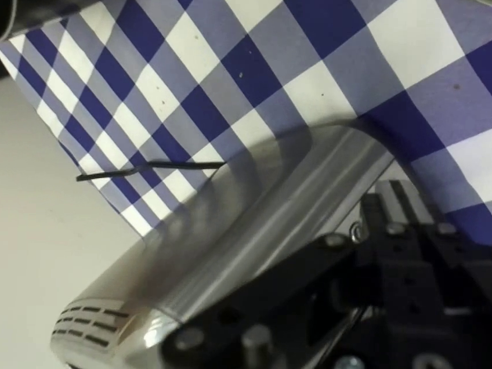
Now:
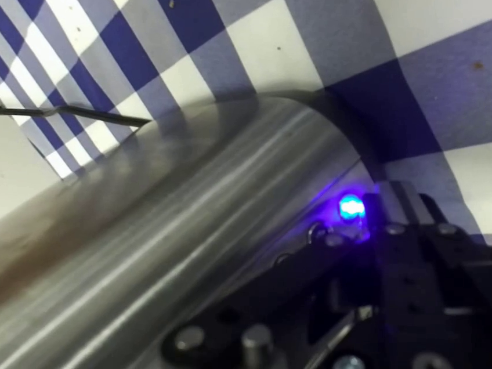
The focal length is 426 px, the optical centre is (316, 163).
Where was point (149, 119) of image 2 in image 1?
[222, 162]
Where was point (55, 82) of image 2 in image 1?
[138, 146]
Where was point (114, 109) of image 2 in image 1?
[190, 159]
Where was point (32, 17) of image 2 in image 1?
[122, 98]
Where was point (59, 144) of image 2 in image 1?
[136, 198]
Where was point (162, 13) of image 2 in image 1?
[233, 82]
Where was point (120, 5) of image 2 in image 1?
[199, 81]
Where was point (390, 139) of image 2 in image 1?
[408, 144]
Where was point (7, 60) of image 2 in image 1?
[94, 135]
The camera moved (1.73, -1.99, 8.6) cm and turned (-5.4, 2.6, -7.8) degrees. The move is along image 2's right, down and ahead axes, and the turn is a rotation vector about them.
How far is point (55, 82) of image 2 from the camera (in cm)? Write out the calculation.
Match in image 1: (138, 146)
Lens distortion: small
Without the rotation = (138, 146) rotated by (5.4, -2.6, 7.8) degrees = (120, 79)
Parallax in x = 120 - 55 = 65 px
Pixels from centre = 120 - 316 = -196 px
Depth = (focal length * move right - pixels from centre * move ahead) / parallax = (426 * 1.73 - (-196) * 8.6) / 65 = (736.98 - (-1685.6)) / 65 = 2422.58 / 65 = 37.3 cm
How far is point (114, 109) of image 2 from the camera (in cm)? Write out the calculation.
Match in image 1: (190, 159)
Lens distortion: small
Without the rotation = (190, 159) rotated by (5.4, -2.6, 7.8) degrees = (172, 100)
Parallax in x = 172 - 114 = 58 px
Pixels from centre = 172 - 316 = -144 px
Depth = (focal length * move right - pixels from centre * move ahead) / parallax = (426 * 1.73 - (-144) * 8.6) / 58 = (736.98 - (-1238.4)) / 58 = 1975.38 / 58 = 34.1 cm
